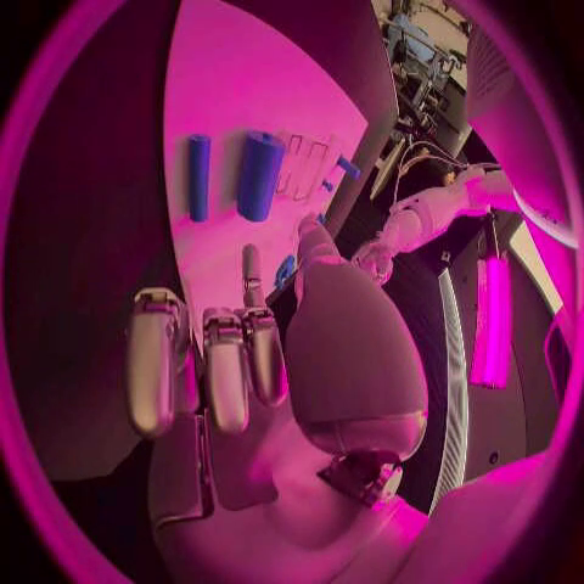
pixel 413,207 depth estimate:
37 cm
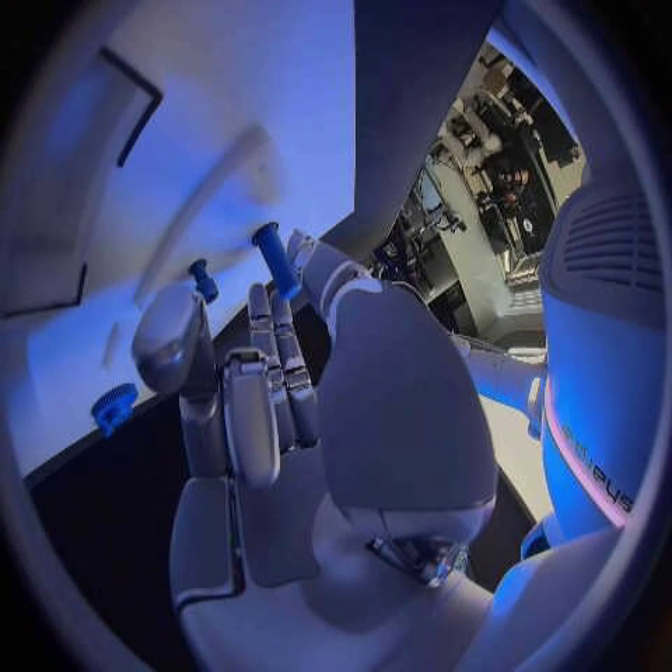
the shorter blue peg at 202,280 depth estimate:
10 cm
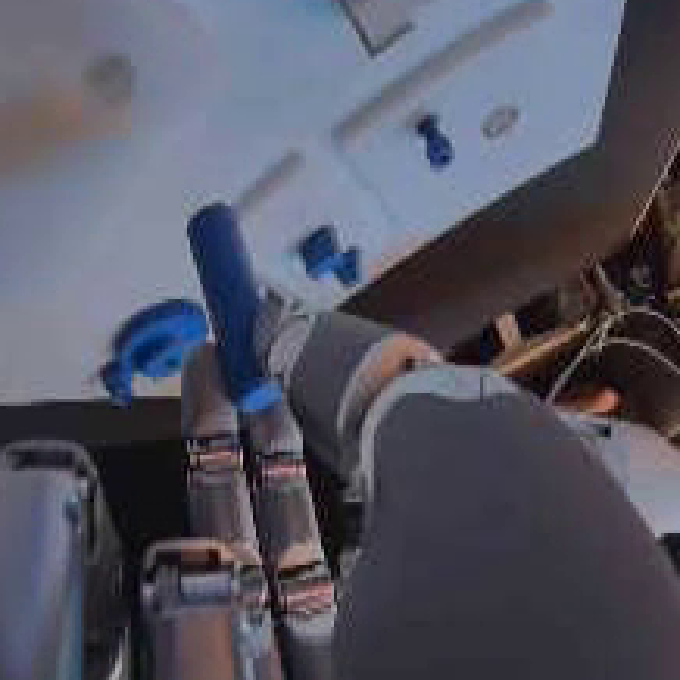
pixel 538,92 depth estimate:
22 cm
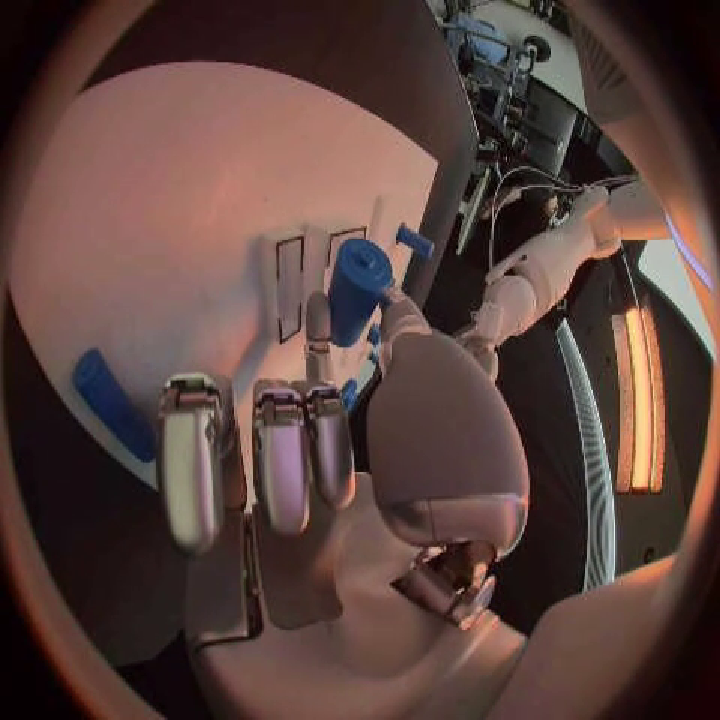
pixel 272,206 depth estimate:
9 cm
